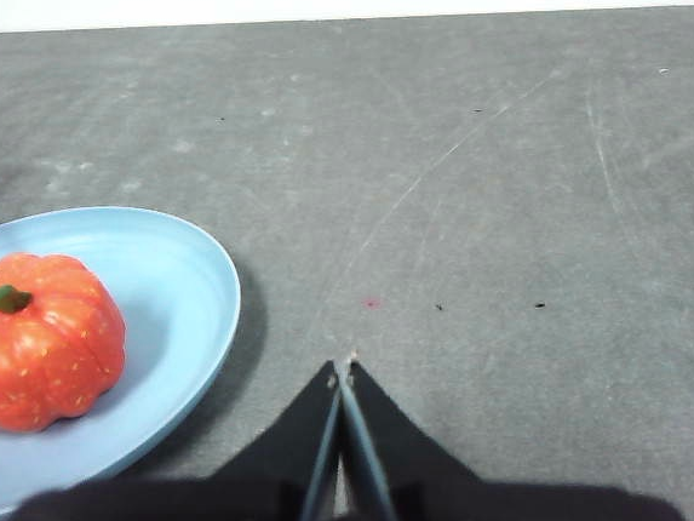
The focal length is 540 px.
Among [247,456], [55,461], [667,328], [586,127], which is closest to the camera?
[247,456]

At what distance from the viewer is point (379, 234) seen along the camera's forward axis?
0.345 metres

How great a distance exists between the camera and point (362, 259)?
1.072ft

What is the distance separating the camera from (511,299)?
0.294 meters

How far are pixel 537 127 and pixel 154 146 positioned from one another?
31.2 cm

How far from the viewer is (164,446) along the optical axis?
234mm

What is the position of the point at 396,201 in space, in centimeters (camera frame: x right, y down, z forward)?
(3.4, -4.0, 37.3)

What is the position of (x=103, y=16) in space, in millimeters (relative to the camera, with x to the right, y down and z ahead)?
(-317, -318, 717)

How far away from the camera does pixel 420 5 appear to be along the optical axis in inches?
27.51

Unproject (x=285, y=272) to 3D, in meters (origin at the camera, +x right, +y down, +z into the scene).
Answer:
(-0.036, 0.007, 0.321)

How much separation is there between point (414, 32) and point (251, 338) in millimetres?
498

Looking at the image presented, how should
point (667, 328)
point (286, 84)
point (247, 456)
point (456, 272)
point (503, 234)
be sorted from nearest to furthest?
point (247, 456), point (667, 328), point (456, 272), point (503, 234), point (286, 84)

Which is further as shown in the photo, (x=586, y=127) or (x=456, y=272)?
(x=586, y=127)

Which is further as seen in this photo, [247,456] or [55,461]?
[55,461]

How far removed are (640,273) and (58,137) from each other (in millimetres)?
455

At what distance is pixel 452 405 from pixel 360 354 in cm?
5.1

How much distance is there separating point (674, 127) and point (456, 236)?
0.231 metres

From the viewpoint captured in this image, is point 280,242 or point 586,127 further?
point 586,127

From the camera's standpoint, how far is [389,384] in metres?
0.255

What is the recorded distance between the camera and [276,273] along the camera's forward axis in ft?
1.051

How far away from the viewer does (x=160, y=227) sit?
32.6 centimetres

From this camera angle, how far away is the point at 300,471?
8.0cm

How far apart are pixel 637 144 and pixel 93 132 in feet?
1.449
